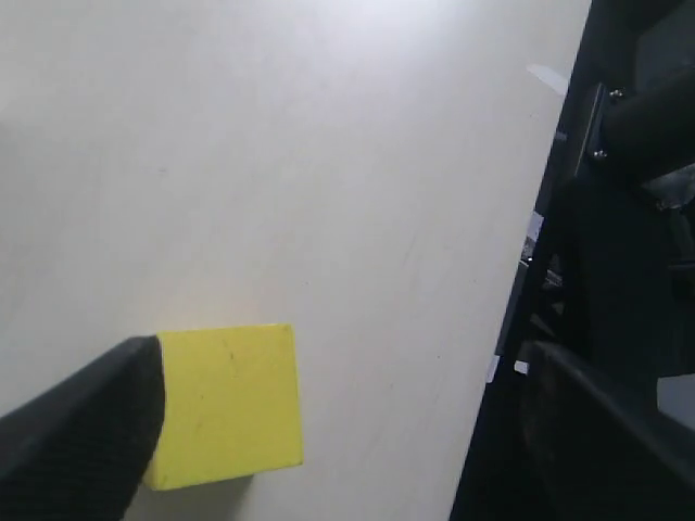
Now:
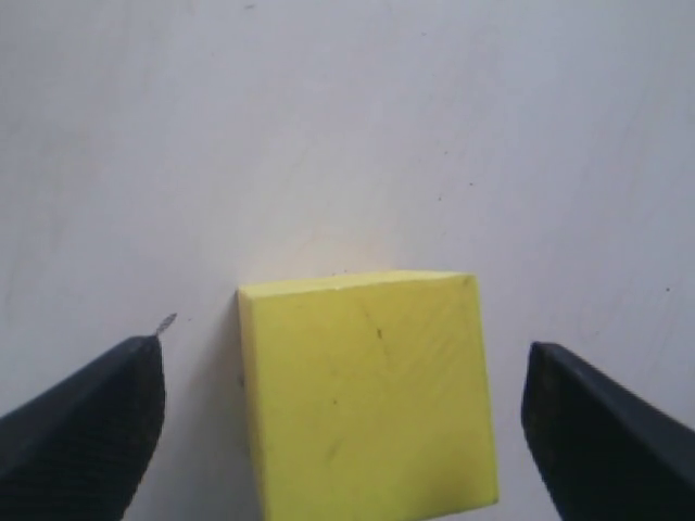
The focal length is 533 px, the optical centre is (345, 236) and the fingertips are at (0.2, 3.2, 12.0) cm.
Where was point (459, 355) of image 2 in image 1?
[280, 370]
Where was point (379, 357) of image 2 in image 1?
[231, 370]
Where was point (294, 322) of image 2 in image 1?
[181, 347]
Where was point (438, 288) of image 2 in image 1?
[268, 331]
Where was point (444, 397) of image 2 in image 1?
[270, 395]
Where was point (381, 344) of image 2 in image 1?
[233, 362]
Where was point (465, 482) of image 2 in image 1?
[282, 449]
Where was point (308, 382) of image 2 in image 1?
[187, 383]
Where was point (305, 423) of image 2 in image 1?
[183, 408]
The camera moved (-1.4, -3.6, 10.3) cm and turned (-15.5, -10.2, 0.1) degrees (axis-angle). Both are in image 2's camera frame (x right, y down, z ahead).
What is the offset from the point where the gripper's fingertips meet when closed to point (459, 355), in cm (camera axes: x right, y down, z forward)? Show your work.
In image 1: (280, 370)
Lens distortion: small
Without the rotation = (280, 370) rotated by (15.5, 10.2, -0.1) degrees = (376, 222)
Shift in y = 222 - 355 = -133 px
Pixels from centre = 222 - 236 = -14 px
Depth = (focal length * move down - pixels from centre * move ahead) / shift = (533 * (-3.6) - (-14) * 10.3) / (-133) = (-1918.8 - (-144.2)) / (-133) = -1774.6 / (-133) = 13.3 cm
Right of the camera = (x - centre x) * depth / focal length = (459 - 345) * 13.3 / 533 = 2.8 cm
Down from the camera = (y - centre y) * depth / focal length = (355 - 236) * 13.3 / 533 = 3.0 cm
Offset = (right, down, depth) - fingertips = (2.8, 3.0, 13.3) - (0.2, 3.2, 12.0) = (2.6, -0.2, 1.3) cm
If I closed now, would that point be between the fingertips? maybe
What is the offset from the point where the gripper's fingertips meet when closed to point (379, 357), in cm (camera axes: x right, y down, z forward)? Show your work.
In image 1: (231, 370)
Lens distortion: small
Without the rotation = (231, 370) rotated by (15.5, 10.2, -0.1) degrees = (330, 222)
Shift in y = 222 - 357 = -135 px
Pixels from centre = 222 - 236 = -14 px
Depth = (focal length * move down - pixels from centre * move ahead) / shift = (533 * (-3.6) - (-14) * 10.3) / (-135) = (-1918.8 - (-144.2)) / (-135) = -1774.6 / (-135) = 13.1 cm
Right of the camera = (x - centre x) * depth / focal length = (379 - 345) * 13.1 / 533 = 0.8 cm
Down from the camera = (y - centre y) * depth / focal length = (357 - 236) * 13.1 / 533 = 3.0 cm
Offset = (right, down, depth) - fingertips = (0.8, 3.0, 13.1) - (0.2, 3.2, 12.0) = (0.6, -0.2, 1.1) cm
If I closed now, would that point be between the fingertips? maybe
